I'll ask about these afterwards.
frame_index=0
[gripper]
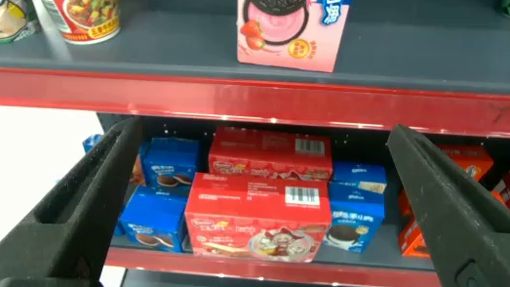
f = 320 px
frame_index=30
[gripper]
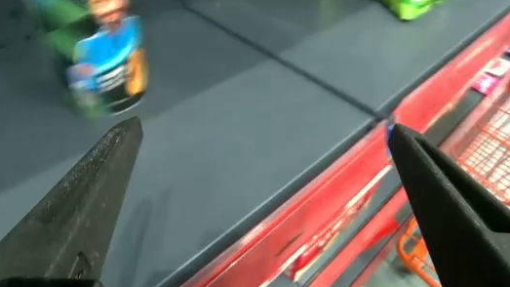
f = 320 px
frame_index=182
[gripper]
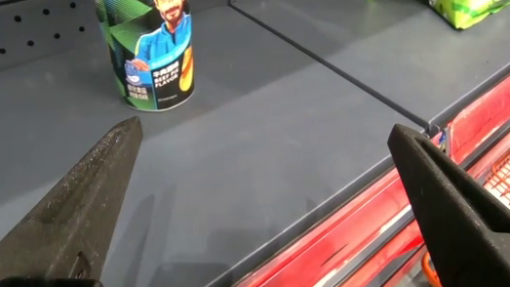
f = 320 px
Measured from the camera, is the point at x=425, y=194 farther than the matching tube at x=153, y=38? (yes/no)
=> No.
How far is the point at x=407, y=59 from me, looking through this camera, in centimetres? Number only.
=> 34.7
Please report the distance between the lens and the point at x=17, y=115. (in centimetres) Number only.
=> 25.2
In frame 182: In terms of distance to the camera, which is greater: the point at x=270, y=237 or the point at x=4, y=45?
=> point at x=4, y=45
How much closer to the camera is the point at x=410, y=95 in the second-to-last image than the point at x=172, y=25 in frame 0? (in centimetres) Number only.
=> 7.4
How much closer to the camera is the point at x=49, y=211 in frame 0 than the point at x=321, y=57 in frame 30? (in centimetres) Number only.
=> 26.3
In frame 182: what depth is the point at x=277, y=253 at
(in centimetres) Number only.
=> 18.1
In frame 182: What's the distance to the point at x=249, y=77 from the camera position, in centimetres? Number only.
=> 30.3
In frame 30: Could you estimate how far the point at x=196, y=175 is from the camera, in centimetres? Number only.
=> 21.8
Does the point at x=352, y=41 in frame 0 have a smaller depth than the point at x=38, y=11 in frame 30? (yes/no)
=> No.
